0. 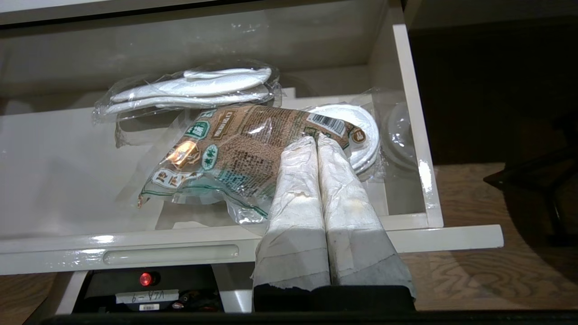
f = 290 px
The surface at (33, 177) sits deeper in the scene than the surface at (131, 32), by 12.2 centimeters.
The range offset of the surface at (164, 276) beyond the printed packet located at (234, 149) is 21.7 centimeters.
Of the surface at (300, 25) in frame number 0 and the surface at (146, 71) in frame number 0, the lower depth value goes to the surface at (300, 25) in frame number 0.
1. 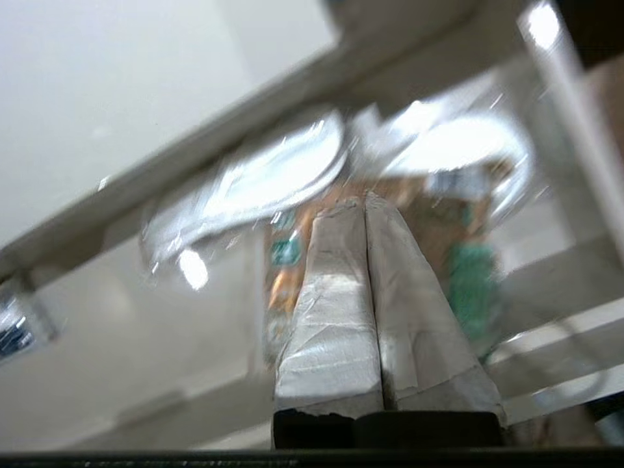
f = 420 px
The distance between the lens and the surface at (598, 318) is 30.9 centimeters.
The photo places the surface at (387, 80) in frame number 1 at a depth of 45.1 centimeters.
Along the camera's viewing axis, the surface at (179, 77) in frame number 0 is 44.6 centimeters out.
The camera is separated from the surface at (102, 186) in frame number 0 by 48.5 centimeters.
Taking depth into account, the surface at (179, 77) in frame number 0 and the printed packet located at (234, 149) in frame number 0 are 16.9 centimeters apart.
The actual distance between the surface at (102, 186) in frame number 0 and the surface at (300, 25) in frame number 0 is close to 41.0 centimeters.
